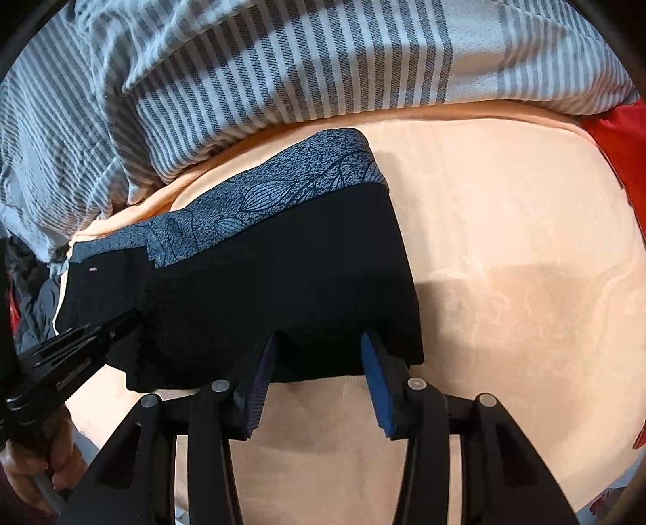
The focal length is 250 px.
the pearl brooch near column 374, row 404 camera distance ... no pearl brooch in view
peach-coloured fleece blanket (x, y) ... column 525, row 263
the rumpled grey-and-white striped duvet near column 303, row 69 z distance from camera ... 13.7 centimetres
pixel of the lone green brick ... no lone green brick in view
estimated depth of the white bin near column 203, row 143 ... not in frame
